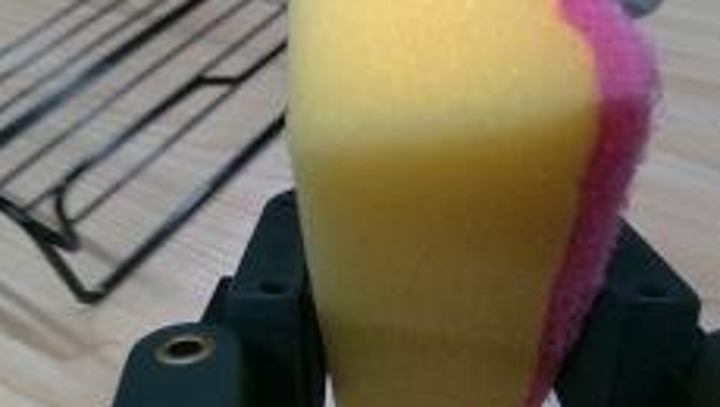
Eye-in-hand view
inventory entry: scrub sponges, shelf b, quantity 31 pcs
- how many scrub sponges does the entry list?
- 31 pcs
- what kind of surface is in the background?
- a light wood-grain surface
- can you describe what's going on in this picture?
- a black gripper has a yellow sponge with a pink scrubby side between its jaws, close to the camera. behind it on the left is a black wire rack, resting on a light wood-look surface.
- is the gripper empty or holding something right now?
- it's holding a sponge between its jaws.
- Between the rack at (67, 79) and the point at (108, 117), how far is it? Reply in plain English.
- approx 4.4 centimetres
